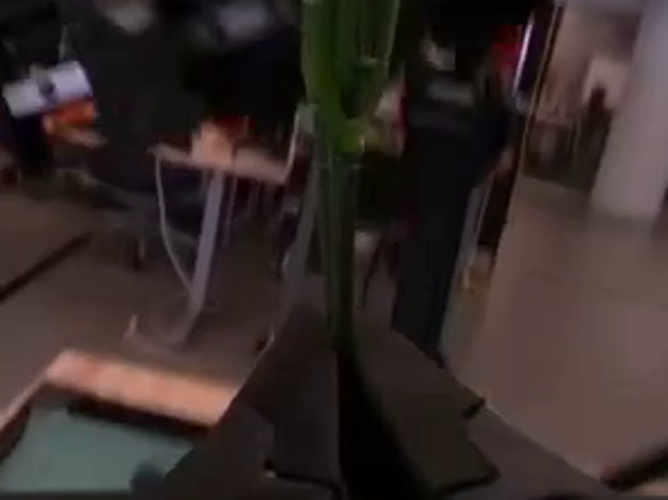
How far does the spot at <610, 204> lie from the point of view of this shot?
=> I'd estimate 519.7 centimeters.
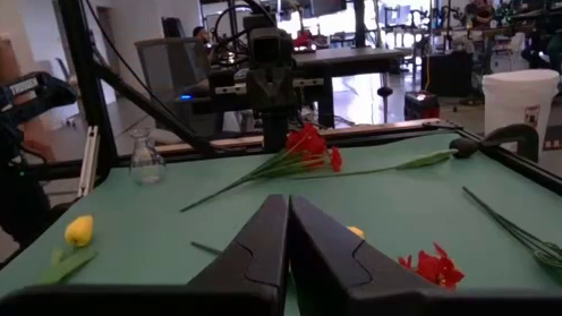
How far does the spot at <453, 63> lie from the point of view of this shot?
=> I'd estimate 430.2 centimeters.
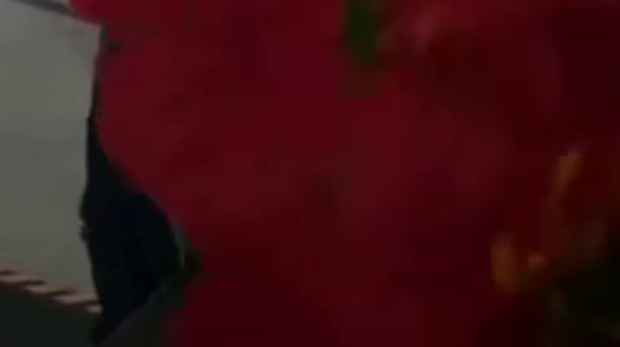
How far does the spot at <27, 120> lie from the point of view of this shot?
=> I'd estimate 198.2 centimeters.
